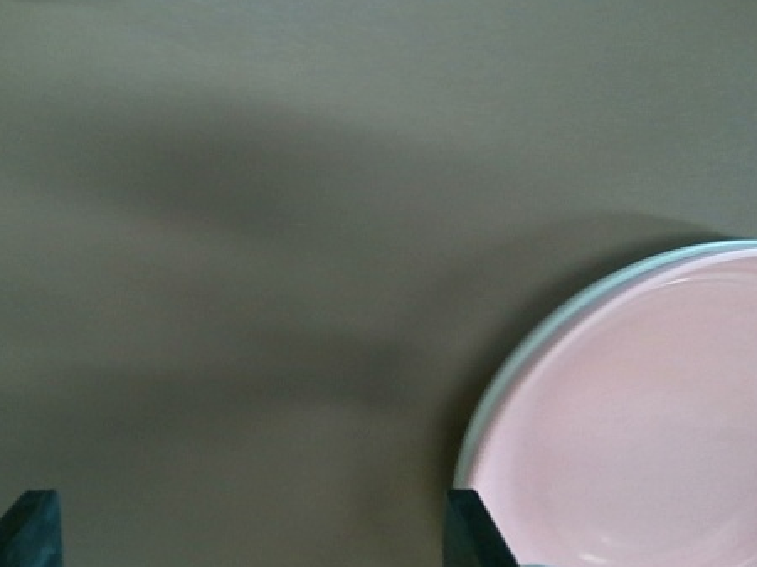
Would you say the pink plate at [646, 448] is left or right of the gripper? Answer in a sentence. Horizontally, the pink plate at [646, 448] is offset from the gripper to the right.
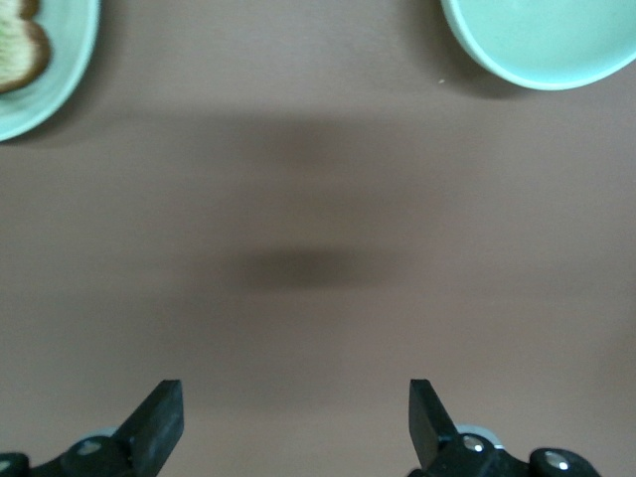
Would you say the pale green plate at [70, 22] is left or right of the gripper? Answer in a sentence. Horizontally, the pale green plate at [70, 22] is offset from the gripper to the left.
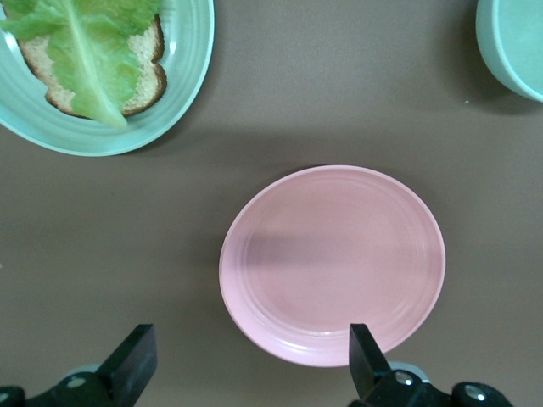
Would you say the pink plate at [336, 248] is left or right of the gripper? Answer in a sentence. Horizontally, the pink plate at [336, 248] is offset from the gripper to the right.
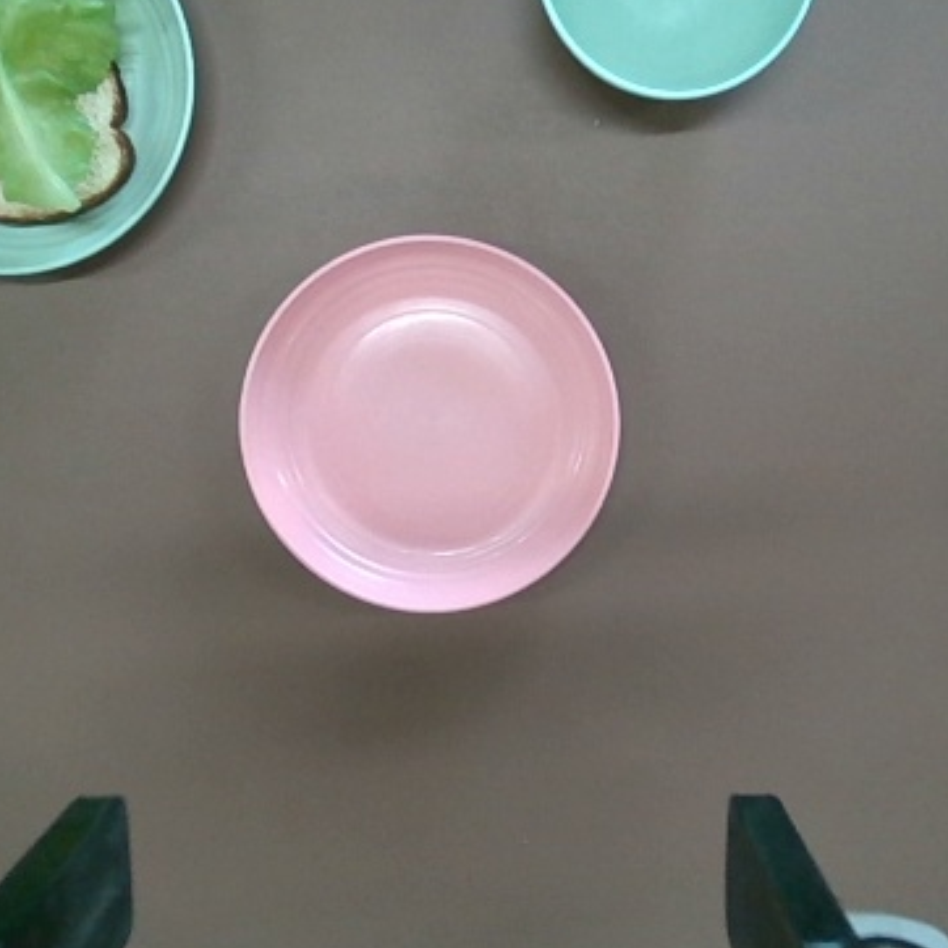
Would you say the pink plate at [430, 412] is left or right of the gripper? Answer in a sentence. Horizontally, the pink plate at [430, 412] is offset from the gripper to the left.
